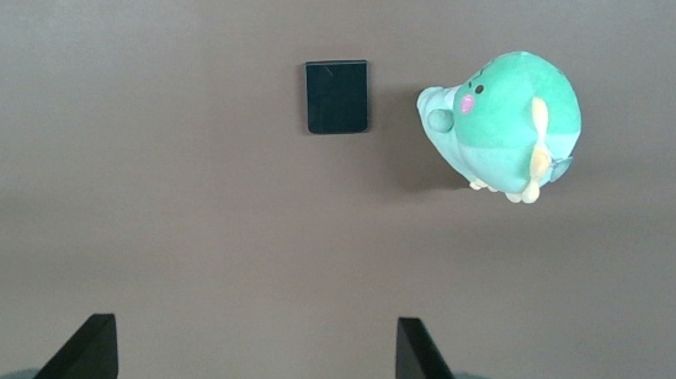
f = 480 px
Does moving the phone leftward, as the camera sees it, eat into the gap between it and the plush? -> no
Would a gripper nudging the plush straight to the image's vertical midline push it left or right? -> left
